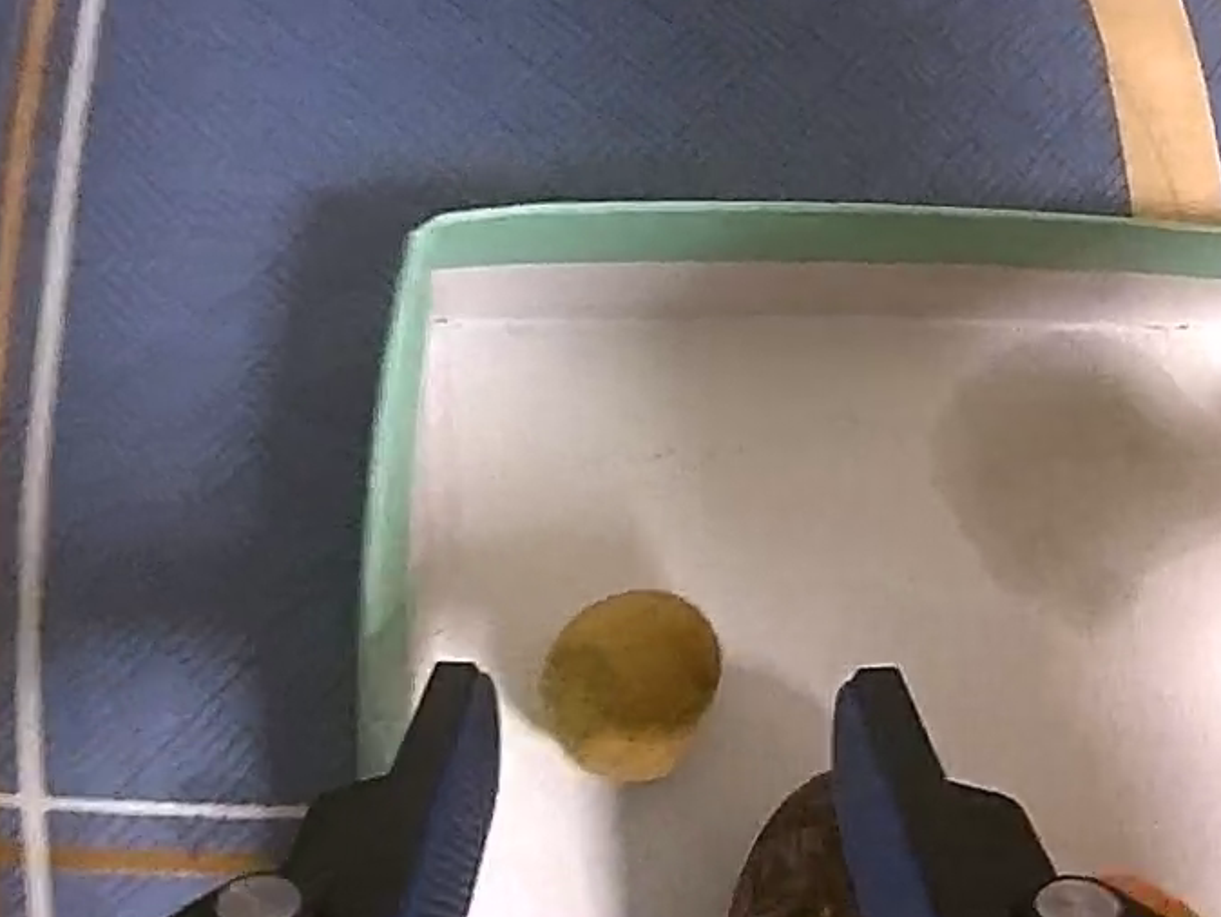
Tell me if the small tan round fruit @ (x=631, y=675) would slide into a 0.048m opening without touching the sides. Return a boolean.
True
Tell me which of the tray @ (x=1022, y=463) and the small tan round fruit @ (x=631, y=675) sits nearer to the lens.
small tan round fruit
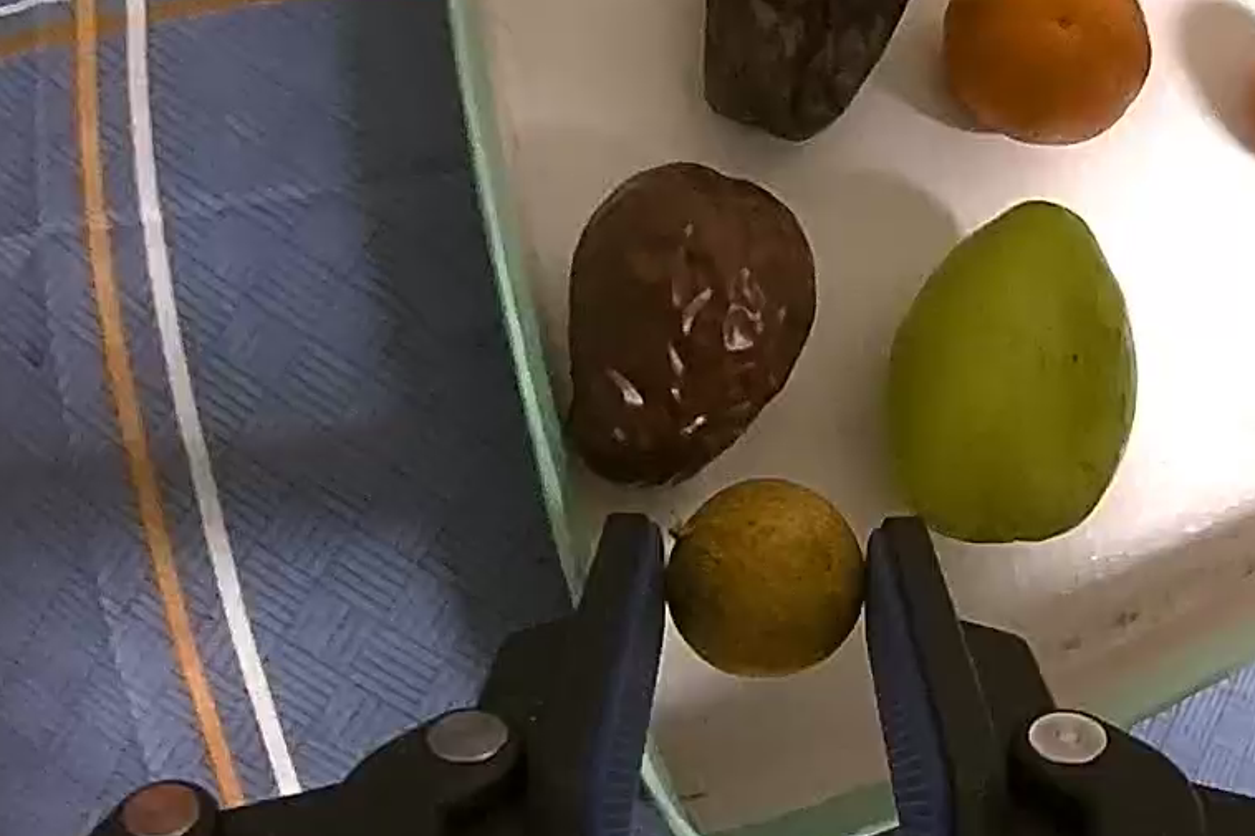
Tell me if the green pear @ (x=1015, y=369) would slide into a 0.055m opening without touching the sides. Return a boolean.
True
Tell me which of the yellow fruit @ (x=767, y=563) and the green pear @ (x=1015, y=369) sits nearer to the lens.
yellow fruit
